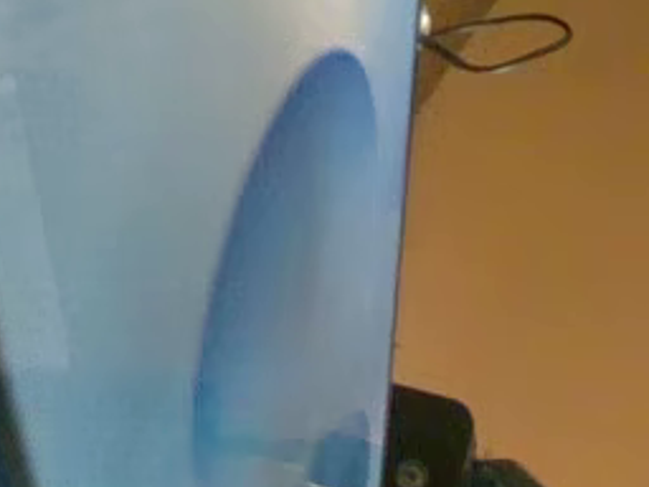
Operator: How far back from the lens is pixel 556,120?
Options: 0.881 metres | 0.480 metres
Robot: 0.881 metres
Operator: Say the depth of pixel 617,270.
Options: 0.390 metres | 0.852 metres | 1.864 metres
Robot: 0.852 metres
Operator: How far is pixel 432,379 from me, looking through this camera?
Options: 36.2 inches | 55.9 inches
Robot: 36.2 inches
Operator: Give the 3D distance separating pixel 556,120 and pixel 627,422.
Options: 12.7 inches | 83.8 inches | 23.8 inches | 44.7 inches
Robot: 12.7 inches
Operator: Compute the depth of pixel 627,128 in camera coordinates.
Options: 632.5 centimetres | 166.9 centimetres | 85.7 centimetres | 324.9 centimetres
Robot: 85.7 centimetres
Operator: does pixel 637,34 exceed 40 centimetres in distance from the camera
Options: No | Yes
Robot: Yes
